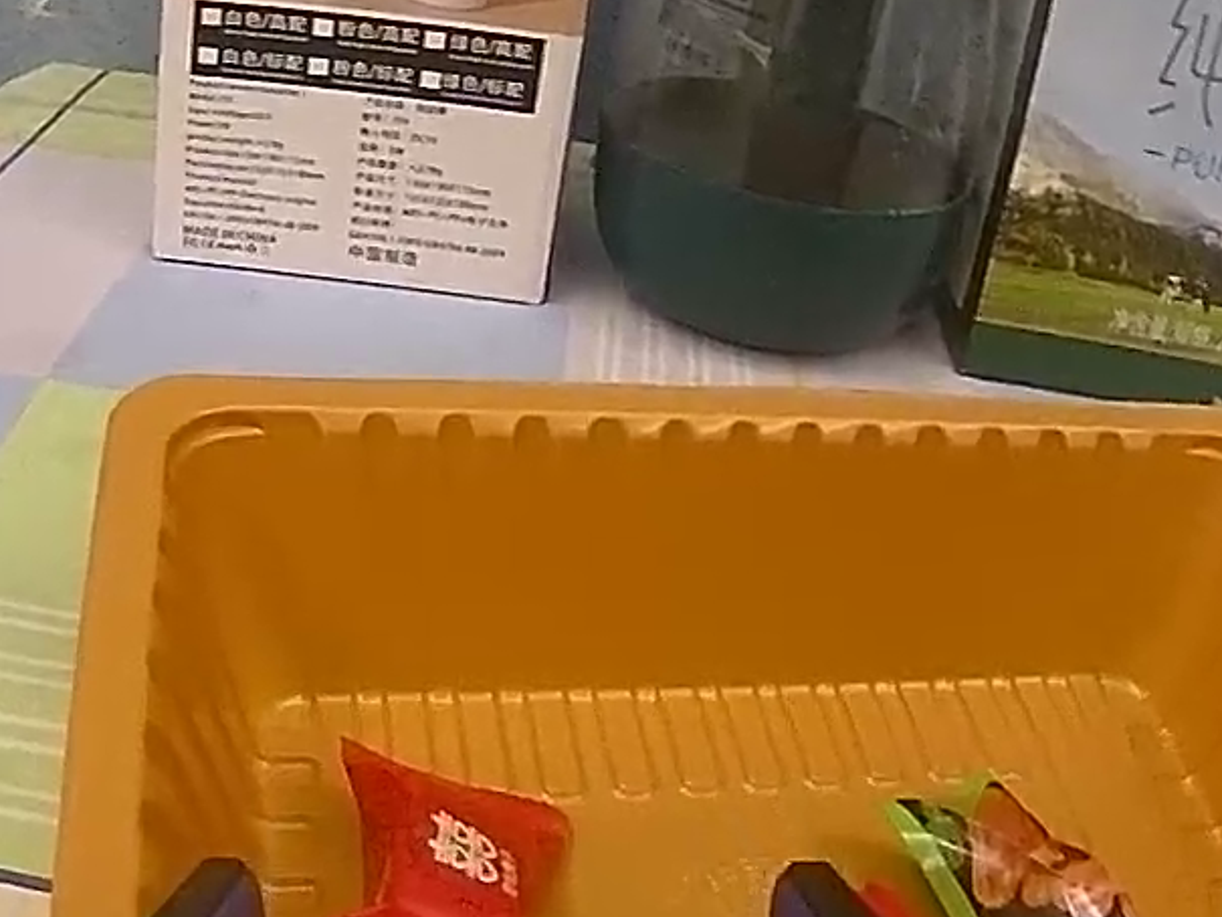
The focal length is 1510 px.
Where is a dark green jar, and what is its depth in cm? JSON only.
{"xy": [790, 136], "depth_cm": 44.3}
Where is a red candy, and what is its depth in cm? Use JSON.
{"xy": [455, 855], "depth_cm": 26.2}
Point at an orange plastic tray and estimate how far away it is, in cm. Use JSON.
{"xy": [724, 627], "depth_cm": 33.6}
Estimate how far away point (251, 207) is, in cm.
48.4
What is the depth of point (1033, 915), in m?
0.27
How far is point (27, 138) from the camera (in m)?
0.57
